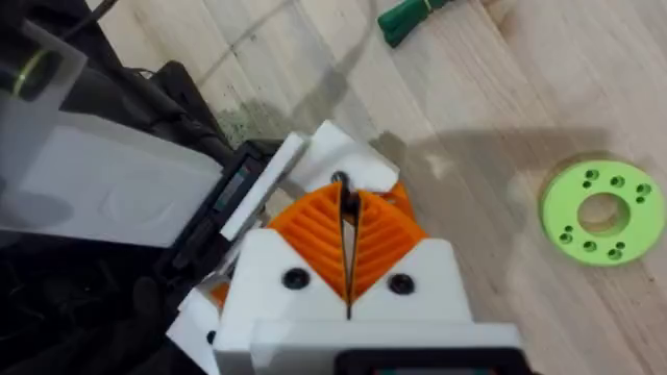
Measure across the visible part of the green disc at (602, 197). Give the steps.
True span ≈ 8.7 cm
Edge pixels: (602, 160), (602, 265)
Apparent span = 265 − 160 = 105 px
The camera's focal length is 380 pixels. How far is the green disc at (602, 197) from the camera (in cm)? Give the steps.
Distance = focal length × true span ÷ apparent span = 380 × 8.7 ÷ 105 = 31.5 cm
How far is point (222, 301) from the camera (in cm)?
24.4
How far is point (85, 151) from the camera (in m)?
0.16
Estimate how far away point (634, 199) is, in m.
0.31
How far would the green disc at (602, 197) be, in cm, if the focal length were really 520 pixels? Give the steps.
Distance = focal length × true span ÷ apparent span = 520 × 8.7 ÷ 105 = 43.1 cm
